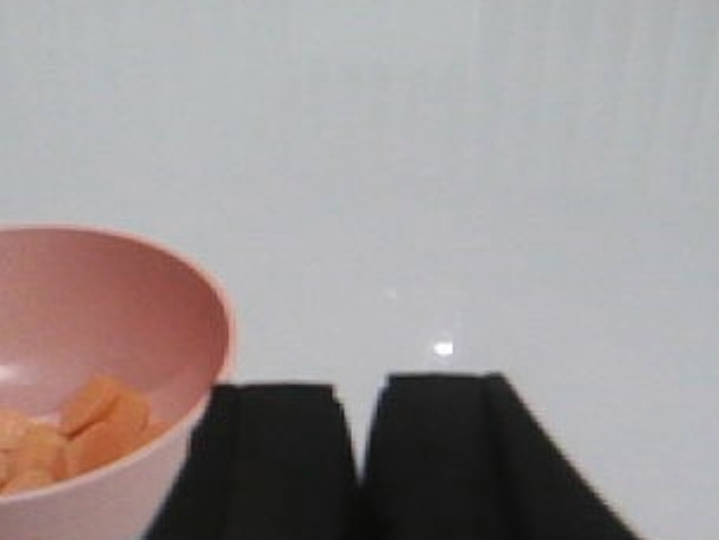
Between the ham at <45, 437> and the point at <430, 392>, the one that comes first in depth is the point at <430, 392>.
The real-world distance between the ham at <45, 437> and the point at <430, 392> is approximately 278mm.
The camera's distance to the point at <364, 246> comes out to 507mm.
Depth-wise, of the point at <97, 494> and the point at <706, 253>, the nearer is the point at <97, 494>.
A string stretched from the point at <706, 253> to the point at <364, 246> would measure 151mm.
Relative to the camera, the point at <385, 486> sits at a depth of 103mm.
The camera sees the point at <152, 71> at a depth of 663mm.
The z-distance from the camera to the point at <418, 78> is 674mm.
